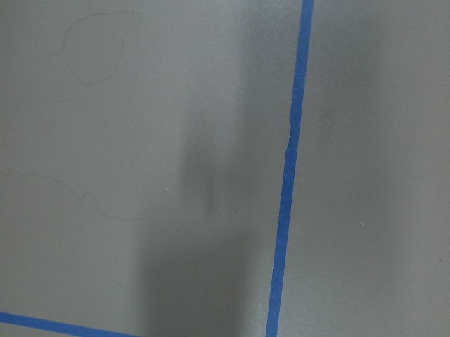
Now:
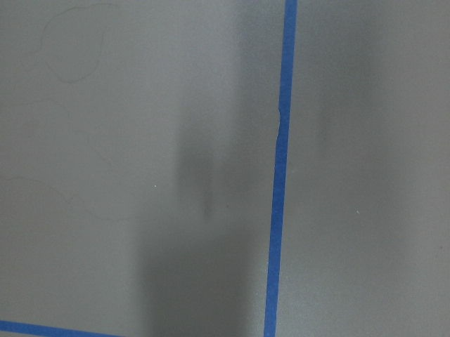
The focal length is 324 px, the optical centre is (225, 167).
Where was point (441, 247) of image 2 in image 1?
[440, 260]
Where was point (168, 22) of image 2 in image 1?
[187, 32]
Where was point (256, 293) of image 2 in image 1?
[259, 297]
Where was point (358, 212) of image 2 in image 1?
[361, 223]
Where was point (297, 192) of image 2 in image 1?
[304, 201]
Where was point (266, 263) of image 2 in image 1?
[271, 268]
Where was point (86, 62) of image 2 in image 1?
[105, 66]
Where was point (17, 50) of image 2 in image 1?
[39, 51]
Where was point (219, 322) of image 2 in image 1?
[222, 324]
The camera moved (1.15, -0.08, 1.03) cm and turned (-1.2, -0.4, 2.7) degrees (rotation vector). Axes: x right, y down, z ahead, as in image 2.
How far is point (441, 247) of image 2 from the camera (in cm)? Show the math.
In image 1: (440, 260)
Lens distortion: small
Corrected for the turn = (440, 260) rotated by (1.2, 0.4, -2.7) degrees = (446, 243)
Shift in x = 446 - 441 = 5 px, too small to triangulate
Depth by eye ≈ 26.8 cm
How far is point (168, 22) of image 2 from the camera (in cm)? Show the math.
In image 1: (187, 32)
Lens distortion: small
Corrected for the turn = (187, 32) rotated by (1.2, 0.4, -2.7) degrees = (182, 26)
Shift in x = 182 - 168 = 14 px
Pixels from centre = 182 - 225 = -43 px
Depth = (focal length * move right - pixels from centre * move ahead) / shift = (324 * 1.15 - (-43) * 1.03) / 14 = (372.6 - (-44.29)) / 14 = 416.89 / 14 = 29.8 cm
